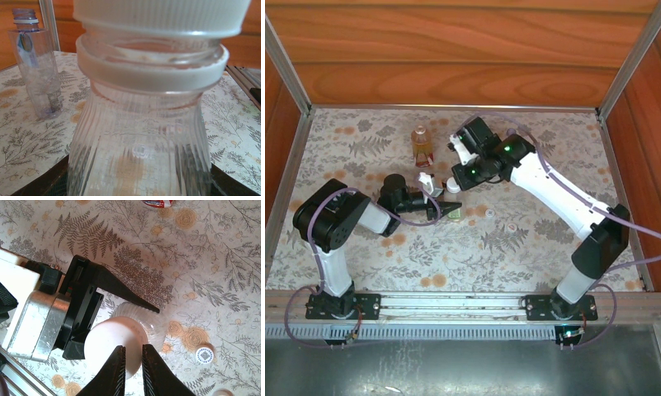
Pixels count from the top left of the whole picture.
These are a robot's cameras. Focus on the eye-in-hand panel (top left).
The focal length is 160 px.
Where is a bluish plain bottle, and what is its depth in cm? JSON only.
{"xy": [34, 69], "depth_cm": 24.9}
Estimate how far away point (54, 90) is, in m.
0.278
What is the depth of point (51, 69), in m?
0.265
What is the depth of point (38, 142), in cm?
25.0
